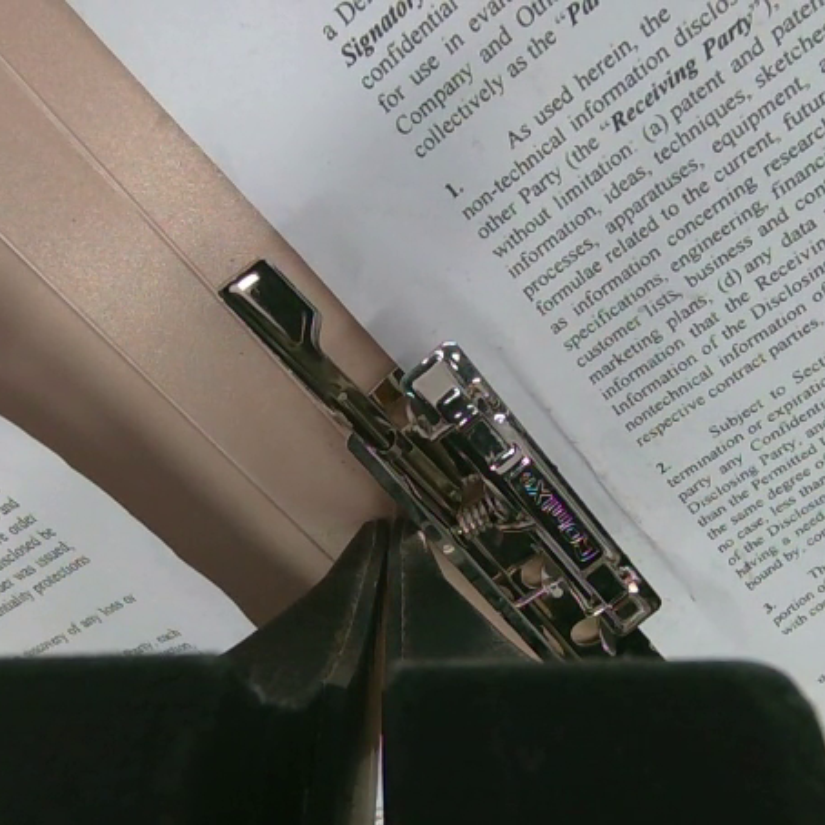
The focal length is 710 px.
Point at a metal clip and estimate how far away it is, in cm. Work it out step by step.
Location: (433, 431)
Edges: (393, 494), (502, 402)
Size in pixels = √((502 − 393)² + (494 − 402)²) = 143 px
Actual size ≈ 2.7 cm
Depth = focal length × actual size ÷ size in pixels = 710 × 2.7 ÷ 143 = 13.4 cm
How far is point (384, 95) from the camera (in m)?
0.112
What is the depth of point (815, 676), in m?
0.179
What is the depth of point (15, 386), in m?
0.132
